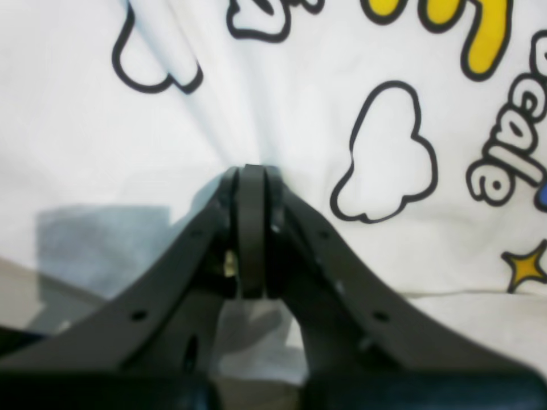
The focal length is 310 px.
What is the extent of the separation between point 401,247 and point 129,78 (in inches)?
5.21

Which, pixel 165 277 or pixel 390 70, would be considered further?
pixel 390 70

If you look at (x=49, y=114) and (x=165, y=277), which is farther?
(x=49, y=114)

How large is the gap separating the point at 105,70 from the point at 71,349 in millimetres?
94

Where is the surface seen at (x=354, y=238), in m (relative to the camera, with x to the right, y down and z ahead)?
(0.036, 0.015, 0.139)

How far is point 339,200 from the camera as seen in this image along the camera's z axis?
0.13m

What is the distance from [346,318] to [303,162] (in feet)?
0.25

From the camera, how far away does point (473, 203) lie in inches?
5.74

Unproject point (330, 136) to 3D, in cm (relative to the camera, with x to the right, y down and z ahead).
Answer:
(2.3, -2.8, 12.7)

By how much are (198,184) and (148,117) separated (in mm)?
30

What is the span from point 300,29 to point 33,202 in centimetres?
11.8

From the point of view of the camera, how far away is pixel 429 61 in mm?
131

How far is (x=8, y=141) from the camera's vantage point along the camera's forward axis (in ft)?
0.35

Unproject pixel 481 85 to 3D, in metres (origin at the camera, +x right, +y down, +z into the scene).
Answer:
(0.093, -0.054, 0.138)

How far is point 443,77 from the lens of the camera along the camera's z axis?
5.26 inches

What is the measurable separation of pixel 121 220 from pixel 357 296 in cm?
9.4

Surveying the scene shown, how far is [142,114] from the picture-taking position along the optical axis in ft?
0.37

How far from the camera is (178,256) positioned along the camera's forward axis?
0.08 metres

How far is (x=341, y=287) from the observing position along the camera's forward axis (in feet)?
0.22

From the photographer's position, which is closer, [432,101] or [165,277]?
[165,277]

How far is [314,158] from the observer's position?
0.13m
